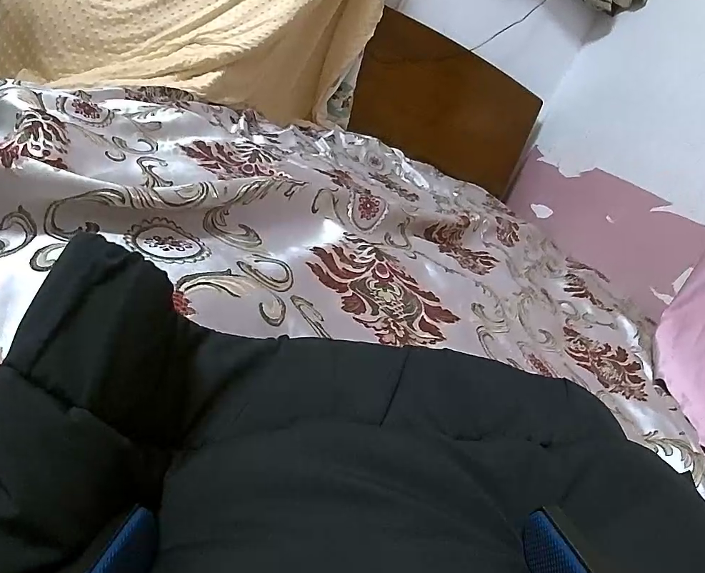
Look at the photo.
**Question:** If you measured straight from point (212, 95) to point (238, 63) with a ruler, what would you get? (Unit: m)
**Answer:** Approximately 0.117 metres.

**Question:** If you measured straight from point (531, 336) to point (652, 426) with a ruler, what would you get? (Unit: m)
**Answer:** Approximately 0.202 metres.

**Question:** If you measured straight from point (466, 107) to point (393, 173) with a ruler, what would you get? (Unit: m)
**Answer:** Approximately 0.554 metres.

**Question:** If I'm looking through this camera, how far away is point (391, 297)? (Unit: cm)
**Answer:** Approximately 40.6 centimetres.

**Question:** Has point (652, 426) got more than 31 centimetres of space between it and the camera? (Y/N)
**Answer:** Y.

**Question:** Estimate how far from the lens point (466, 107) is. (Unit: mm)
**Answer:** Approximately 1495 millimetres.

